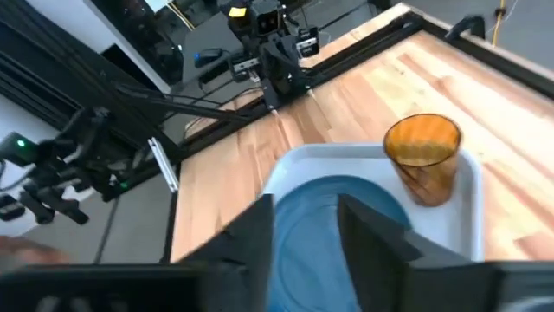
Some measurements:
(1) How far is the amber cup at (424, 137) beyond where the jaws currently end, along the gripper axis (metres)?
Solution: 0.282 metres
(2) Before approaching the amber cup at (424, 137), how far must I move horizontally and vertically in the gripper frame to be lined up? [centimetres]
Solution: 18.9 centimetres right and 5.7 centimetres down
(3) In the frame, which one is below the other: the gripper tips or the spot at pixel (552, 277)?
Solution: the spot at pixel (552, 277)
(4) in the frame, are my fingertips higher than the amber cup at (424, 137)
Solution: no
